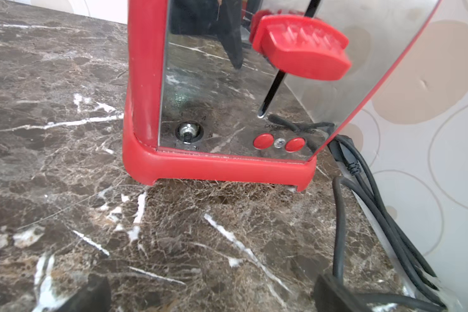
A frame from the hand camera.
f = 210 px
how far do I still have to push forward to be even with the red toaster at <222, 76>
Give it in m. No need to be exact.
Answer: Approx. 0.07m.
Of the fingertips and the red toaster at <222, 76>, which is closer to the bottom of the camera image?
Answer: The fingertips.
